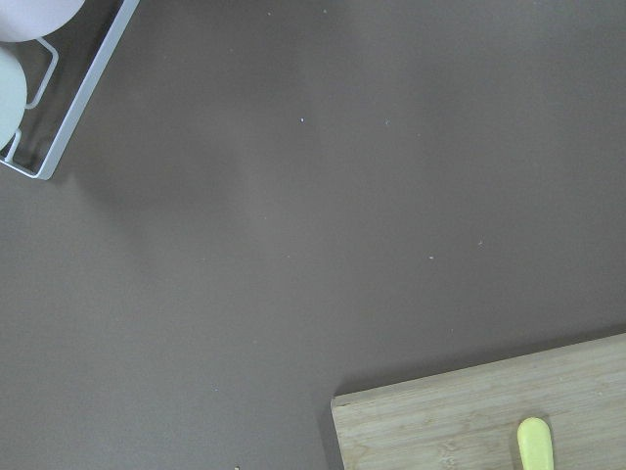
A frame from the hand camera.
<question>Estimate the distance between the camera and pixel (10, 64). Answer in centimetres. No need to be exact. Answer in a sentence.</question>
<answer>Pixel (10, 64) is at a depth of 24 centimeters.</answer>
<question>What is the Euclidean distance between pixel (487, 435) and pixel (10, 64)? Answer in centimetres. No need to be exact. Answer in a sentence.</question>
<answer>Between pixel (487, 435) and pixel (10, 64), the distance is 37 centimeters.</answer>
<question>how far is pixel (288, 126) from pixel (319, 166) in real life
Answer in centimetres. No need to be exact. Answer in a sentence.</question>
<answer>As the crow flies, pixel (319, 166) to pixel (288, 126) is 4 centimeters.</answer>
<question>Guess how far pixel (446, 42) is from the lens. Answer in centimetres. No need to be exact. Answer in a sentence.</question>
<answer>Seen from the camera, pixel (446, 42) lies at a depth of 32 centimeters.</answer>
<question>Please report the distance between the lens and pixel (590, 102). Answer in centimetres. No need to be exact. Answer in a sentence.</question>
<answer>The depth at pixel (590, 102) is 32 centimeters.</answer>
